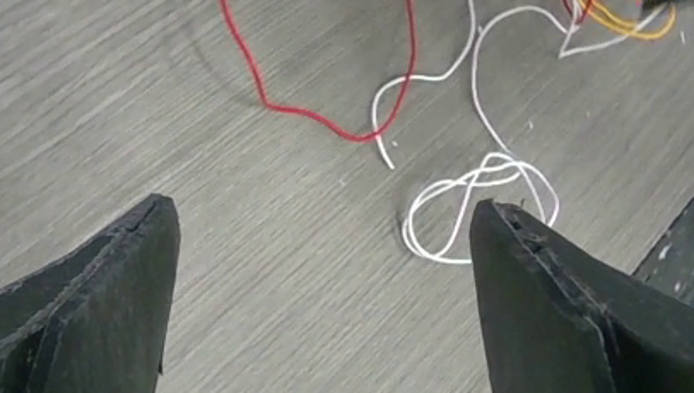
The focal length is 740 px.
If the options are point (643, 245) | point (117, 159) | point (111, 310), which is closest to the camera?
point (111, 310)

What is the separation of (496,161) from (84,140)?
0.703 feet

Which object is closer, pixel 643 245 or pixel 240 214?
pixel 240 214

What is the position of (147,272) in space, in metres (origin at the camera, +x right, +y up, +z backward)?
(-0.033, -0.012, -0.124)

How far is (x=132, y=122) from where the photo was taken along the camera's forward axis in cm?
28.2

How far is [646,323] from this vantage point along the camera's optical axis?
0.08 metres

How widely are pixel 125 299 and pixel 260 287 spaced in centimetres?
21.2

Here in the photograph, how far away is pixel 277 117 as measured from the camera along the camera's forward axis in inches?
12.48

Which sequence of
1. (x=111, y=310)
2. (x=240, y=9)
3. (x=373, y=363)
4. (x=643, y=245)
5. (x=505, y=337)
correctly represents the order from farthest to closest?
(x=643, y=245)
(x=373, y=363)
(x=240, y=9)
(x=505, y=337)
(x=111, y=310)

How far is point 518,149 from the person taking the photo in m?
0.40

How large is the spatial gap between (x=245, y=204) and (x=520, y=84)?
0.573ft

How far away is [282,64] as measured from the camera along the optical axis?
1.036 ft

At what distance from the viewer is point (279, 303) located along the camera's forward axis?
0.33 meters

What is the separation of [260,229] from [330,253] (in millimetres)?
38

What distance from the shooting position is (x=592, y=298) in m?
0.09

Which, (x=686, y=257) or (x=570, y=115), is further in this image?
(x=686, y=257)

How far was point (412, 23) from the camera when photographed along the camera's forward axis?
351 mm

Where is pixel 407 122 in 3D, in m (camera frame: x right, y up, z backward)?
(0.029, 0.037, -0.357)

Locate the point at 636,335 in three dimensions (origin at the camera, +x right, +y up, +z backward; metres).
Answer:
(0.030, -0.014, -0.077)

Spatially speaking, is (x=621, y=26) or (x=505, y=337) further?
(x=621, y=26)

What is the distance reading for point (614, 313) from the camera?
3.37 inches

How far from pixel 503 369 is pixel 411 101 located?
0.24 meters
